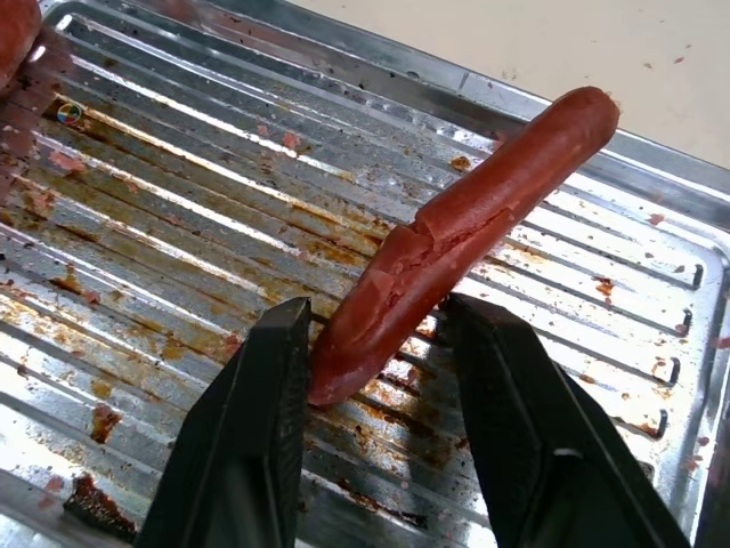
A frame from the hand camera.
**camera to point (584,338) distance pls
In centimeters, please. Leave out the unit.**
10.7

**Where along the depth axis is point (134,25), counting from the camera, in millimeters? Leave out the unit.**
138

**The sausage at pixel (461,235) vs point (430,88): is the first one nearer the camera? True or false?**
true

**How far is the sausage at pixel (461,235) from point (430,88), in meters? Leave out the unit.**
0.056

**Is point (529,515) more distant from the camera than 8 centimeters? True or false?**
false

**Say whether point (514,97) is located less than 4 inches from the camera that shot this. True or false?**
false

